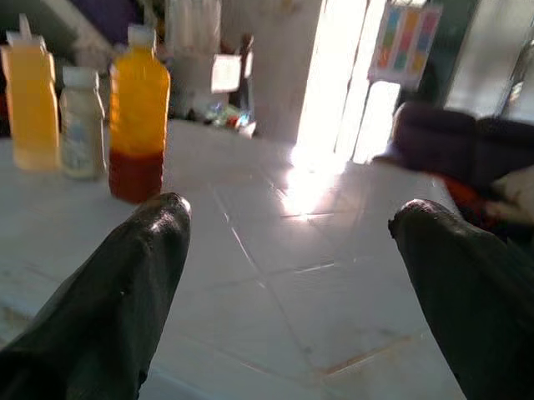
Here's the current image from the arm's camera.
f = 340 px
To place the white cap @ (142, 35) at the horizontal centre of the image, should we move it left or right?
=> Right
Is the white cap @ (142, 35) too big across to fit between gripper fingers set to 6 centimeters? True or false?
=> False
